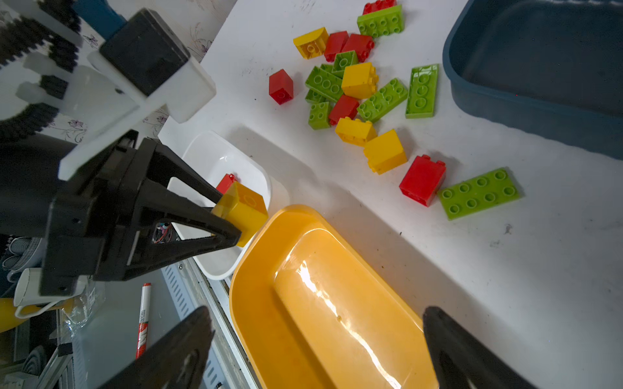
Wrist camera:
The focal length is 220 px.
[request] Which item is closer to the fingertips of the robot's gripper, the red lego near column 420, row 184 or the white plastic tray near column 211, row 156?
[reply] red lego
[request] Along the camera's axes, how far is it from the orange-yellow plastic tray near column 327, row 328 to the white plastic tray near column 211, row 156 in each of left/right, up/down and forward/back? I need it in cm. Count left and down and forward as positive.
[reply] 22.1, -22.5, 16.2
